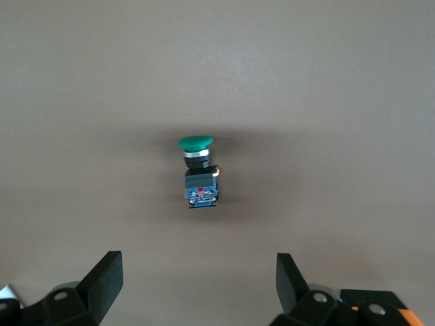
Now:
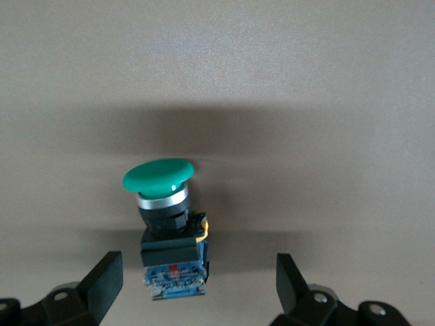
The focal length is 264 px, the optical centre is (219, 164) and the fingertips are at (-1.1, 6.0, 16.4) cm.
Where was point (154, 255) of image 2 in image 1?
[191, 182]
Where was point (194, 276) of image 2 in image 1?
[211, 195]
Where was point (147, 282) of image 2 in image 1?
[186, 198]
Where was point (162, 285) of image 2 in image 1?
[194, 199]
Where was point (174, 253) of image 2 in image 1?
[201, 181]
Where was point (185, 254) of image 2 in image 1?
[207, 181]
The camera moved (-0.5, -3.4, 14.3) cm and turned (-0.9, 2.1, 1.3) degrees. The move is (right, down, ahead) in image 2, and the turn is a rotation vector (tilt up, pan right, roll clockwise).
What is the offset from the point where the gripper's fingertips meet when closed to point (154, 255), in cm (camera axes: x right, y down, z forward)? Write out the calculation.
In image 1: (191, 182)
Lens distortion: small
With the camera's turn undone = (191, 182) rotated by (0.9, -2.1, -1.3) degrees = (182, 179)
Parallax in y = 179 − 255 = -76 px
Pixels from centre = 179 − 164 = 15 px
Depth = (focal length × move down − pixels from centre × move ahead) / parallax = (264 × (-3.4) − 15 × 14.3) / (-76) = (-897.6 − 214.5) / (-76) = -1112.1 / (-76) = 14.6 cm
Right of the camera = (x − centre x) × depth / focal length = (154 − 219) × 14.6 / 264 = -3.6 cm
Down from the camera = (y − centre y) × depth / focal length = (255 − 164) × 14.6 / 264 = 5.0 cm
From the fingertips = (right, down, depth) − fingertips = (-3.6, 5.0, 14.6) − (-1.1, 6.0, 16.4) = (-2.5, -1.0, -1.8) cm
If I closed now, would that point be between the fingertips? maybe
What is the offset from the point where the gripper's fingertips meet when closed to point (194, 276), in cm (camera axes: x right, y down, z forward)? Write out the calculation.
In image 1: (211, 195)
Lens distortion: small
With the camera's turn undone = (211, 195) rotated by (0.9, -2.1, -1.3) degrees = (202, 191)
Parallax in y = 191 − 276 = -85 px
Pixels from centre = 191 − 164 = 27 px
Depth = (focal length × move down − pixels from centre × move ahead) / parallax = (264 × (-3.4) − 27 × 14.3) / (-85) = (-897.6 − 386.1) / (-85) = -1283.7 / (-85) = 15.1 cm
Right of the camera = (x − centre x) × depth / focal length = (194 − 219) × 15.1 / 264 = -1.4 cm
Down from the camera = (y − centre y) × depth / focal length = (276 − 164) × 15.1 / 264 = 6.4 cm
From the fingertips = (right, down, depth) − fingertips = (-1.4, 6.4, 15.1) − (-1.1, 6.0, 16.4) = (-0.3, 0.4, -1.3) cm
If I closed now, would that point be between the fingertips? yes
